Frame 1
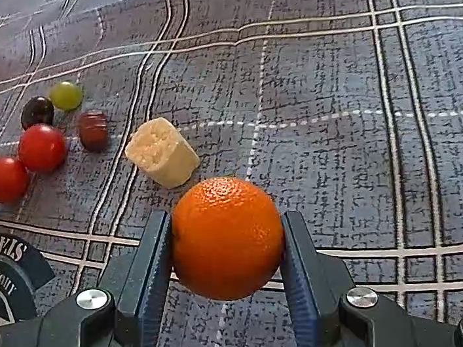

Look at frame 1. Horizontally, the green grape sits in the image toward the left.
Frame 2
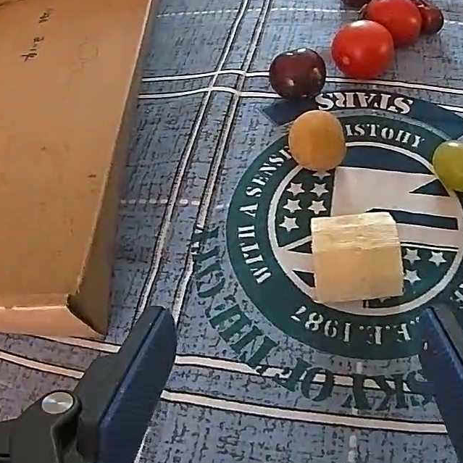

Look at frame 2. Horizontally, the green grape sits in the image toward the right.
